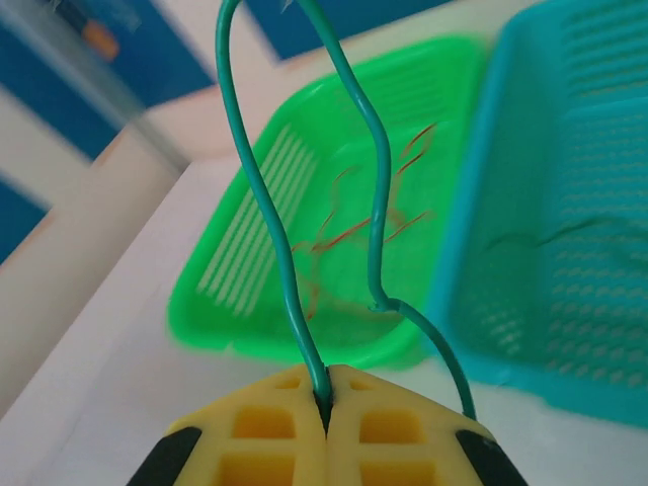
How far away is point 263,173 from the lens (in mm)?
475

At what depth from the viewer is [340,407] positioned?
7.0 cm

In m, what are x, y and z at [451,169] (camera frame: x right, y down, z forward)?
(0.094, -0.054, 0.290)

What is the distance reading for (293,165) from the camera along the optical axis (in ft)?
1.67

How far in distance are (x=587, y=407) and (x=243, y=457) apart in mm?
161

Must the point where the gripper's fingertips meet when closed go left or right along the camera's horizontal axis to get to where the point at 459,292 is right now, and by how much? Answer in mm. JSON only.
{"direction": "right", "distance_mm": 78}

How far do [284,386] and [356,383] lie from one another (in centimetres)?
1.5

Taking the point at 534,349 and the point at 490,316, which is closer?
the point at 490,316

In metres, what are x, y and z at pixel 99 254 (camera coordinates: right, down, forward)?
(-0.425, 0.022, 0.756)

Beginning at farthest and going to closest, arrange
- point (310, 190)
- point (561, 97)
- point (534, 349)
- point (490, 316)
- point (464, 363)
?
1. point (310, 190)
2. point (561, 97)
3. point (534, 349)
4. point (490, 316)
5. point (464, 363)

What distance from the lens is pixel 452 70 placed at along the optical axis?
41.5cm

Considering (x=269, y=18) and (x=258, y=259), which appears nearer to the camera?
(x=258, y=259)

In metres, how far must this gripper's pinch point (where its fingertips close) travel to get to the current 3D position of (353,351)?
0.15

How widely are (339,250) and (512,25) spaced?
10.48 inches

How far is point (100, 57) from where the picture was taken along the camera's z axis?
69.0 cm

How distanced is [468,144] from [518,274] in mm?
102

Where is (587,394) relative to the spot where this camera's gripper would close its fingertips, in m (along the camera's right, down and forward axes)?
(0.108, 0.028, 0.067)

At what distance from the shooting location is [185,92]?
0.67 metres

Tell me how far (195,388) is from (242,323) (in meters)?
0.09

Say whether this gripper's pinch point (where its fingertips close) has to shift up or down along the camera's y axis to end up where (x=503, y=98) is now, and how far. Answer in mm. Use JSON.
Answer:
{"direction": "up", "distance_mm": 147}

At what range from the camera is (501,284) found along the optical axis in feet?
0.88

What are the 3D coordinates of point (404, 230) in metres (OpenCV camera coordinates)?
(0.084, -0.013, 0.405)

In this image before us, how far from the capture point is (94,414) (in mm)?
489

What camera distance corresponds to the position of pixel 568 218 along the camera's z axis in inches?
12.68

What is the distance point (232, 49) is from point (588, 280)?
51.2 cm

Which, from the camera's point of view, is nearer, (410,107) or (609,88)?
(609,88)

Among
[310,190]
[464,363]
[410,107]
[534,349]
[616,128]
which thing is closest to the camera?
[464,363]
